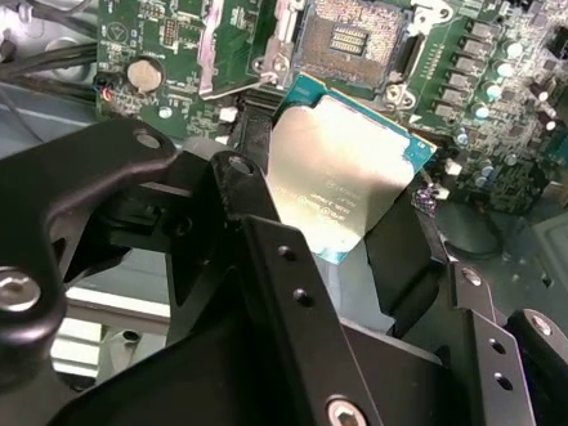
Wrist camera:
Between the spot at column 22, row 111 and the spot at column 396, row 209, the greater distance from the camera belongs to the spot at column 22, row 111.
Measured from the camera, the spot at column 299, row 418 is 62 mm away.
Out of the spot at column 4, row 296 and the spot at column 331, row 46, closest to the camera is the spot at column 4, row 296.
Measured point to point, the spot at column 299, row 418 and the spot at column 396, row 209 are 92 mm apart.
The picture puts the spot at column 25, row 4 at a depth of 302 mm.
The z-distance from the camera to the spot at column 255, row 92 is 313 mm.
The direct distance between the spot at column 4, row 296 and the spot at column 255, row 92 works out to 266 mm.
